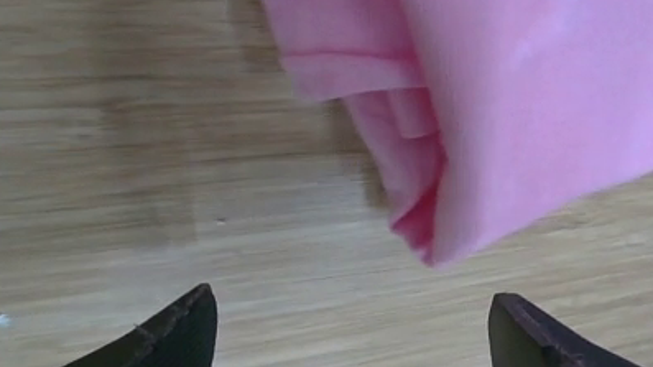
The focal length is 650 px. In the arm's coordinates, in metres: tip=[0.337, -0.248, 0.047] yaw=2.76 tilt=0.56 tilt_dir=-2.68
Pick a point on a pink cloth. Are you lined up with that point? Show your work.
Pink cloth: pixel (543, 12)
Where the gripper would land: (309, 238)
Offset right in the picture ≈ 0.044 m
Offset up in the picture ≈ 0.063 m
Picture right, in the arm's axes = (cos(yaw), sin(yaw)) = (cos(2.76), sin(2.76)) = (-0.928, 0.372)
Picture up, in the arm's axes = (-sin(yaw), cos(yaw)) = (-0.372, -0.928)
Move = offset right × picture right + offset up × picture up = 0.044 × (-0.928, 0.372) + 0.063 × (-0.372, -0.928) = (-0.064, -0.042) m
New position = tip + move = (0.337, -0.248) + (-0.064, -0.042) = (0.273, -0.290) m
Distance to move = √((-0.064)² + (-0.042)²) = 0.077 m
Lined up (within 0.02 m)? 0.077 ≥ 0.02, so no
